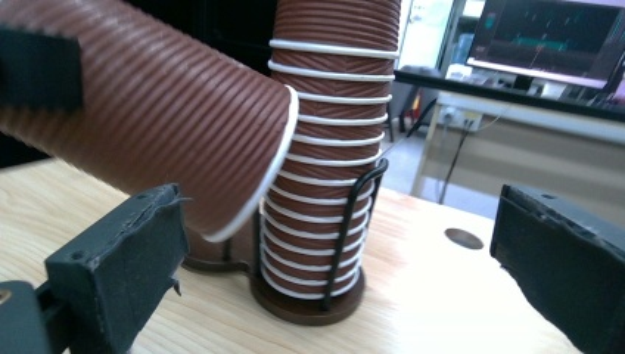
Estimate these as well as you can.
dist the spot at (547, 53) to the spot at (571, 49) (centimeters): 9
dist the spot at (414, 164) to the spot at (139, 96) (centimeters): 277
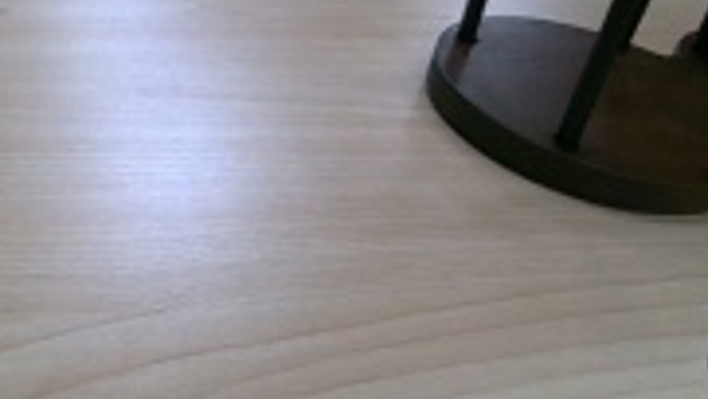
dist the spot at (256, 361) to the spot at (533, 154) (centimeters): 12
dist the spot at (99, 224) to the spot at (663, 91) (centimeters): 20
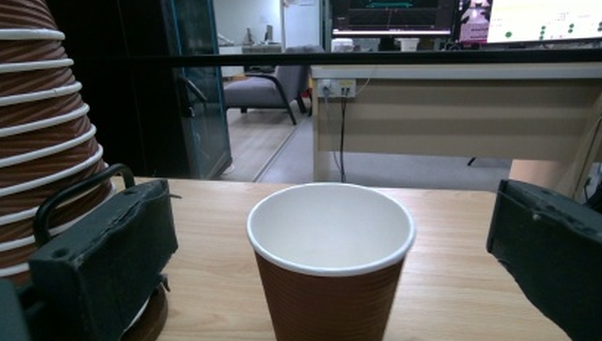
dist the spot at (84, 34) to the spot at (174, 278) (centimeters): 140
dist the spot at (356, 22) to the spot at (298, 319) (centimeters): 173
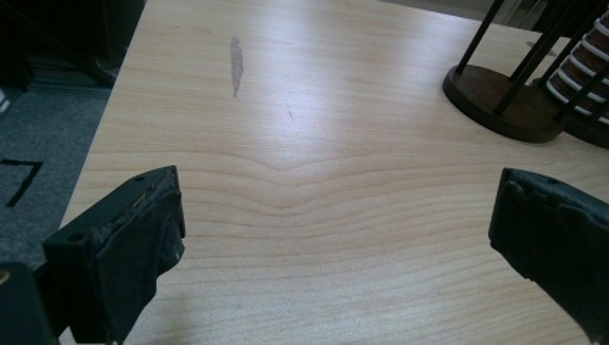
dist the spot at (355, 292) to the spot at (194, 321) (centimeters): 6
dist the spot at (206, 148) to the spot at (368, 138) (centimeters): 10
